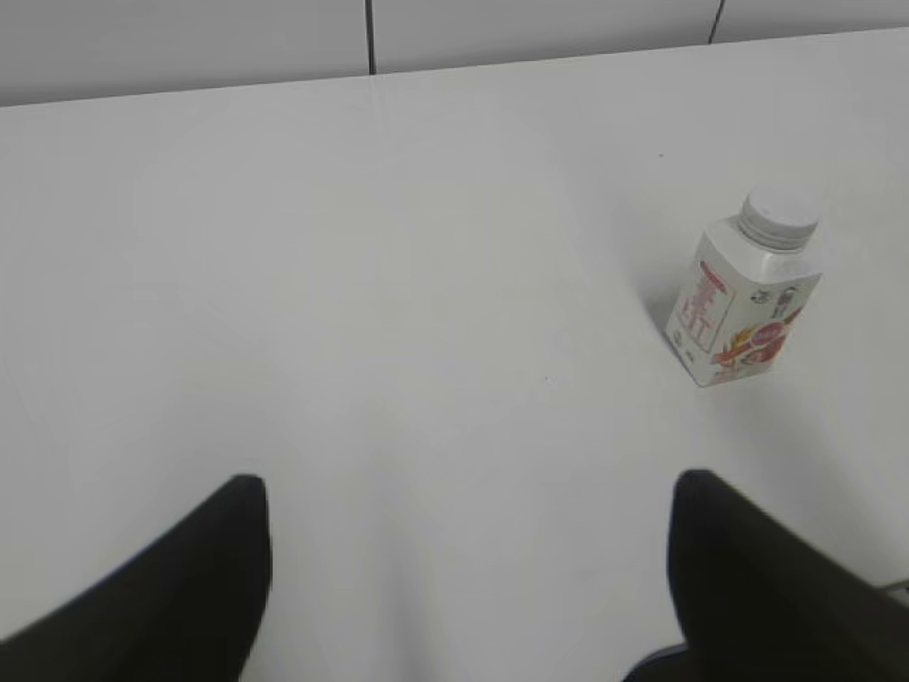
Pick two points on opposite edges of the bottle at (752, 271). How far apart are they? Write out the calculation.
True size ≈ 11.1 cm
Edges: (694, 379), (794, 196)
Size in pixels = √((794 − 694)² + (379 − 196)²) = 209 px
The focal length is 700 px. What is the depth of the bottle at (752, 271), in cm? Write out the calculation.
Depth = focal length × true size ÷ size in pixels = 700 × 11.1 ÷ 209 = 37.2 cm
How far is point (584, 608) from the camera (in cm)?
31.3
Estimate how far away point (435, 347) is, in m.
0.415
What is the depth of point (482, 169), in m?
0.534
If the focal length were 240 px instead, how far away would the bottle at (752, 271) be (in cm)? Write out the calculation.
Depth = focal length × true size ÷ size in pixels = 240 × 11.1 ÷ 209 = 12.7 cm
